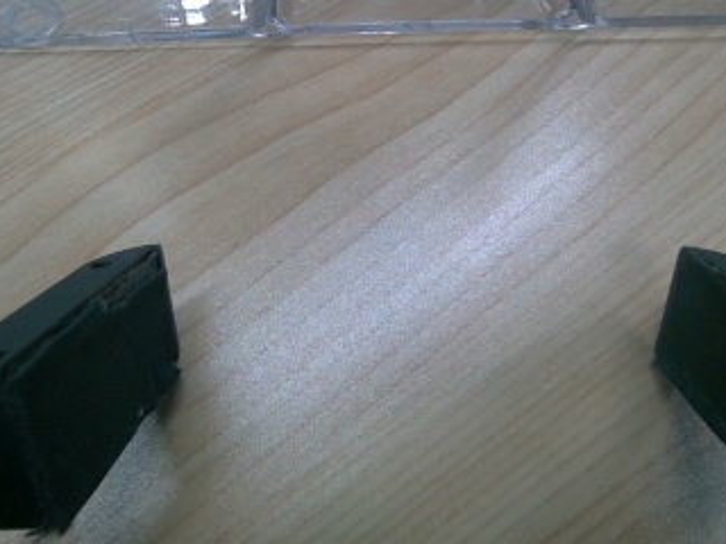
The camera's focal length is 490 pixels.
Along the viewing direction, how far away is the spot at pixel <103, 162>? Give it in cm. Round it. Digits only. 12
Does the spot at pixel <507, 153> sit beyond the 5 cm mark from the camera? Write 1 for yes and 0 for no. 1
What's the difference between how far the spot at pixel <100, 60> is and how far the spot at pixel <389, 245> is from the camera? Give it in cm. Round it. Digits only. 2
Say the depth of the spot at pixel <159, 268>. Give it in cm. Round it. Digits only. 8
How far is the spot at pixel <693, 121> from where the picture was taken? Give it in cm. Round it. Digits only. 12
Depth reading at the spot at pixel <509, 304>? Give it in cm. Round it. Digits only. 10
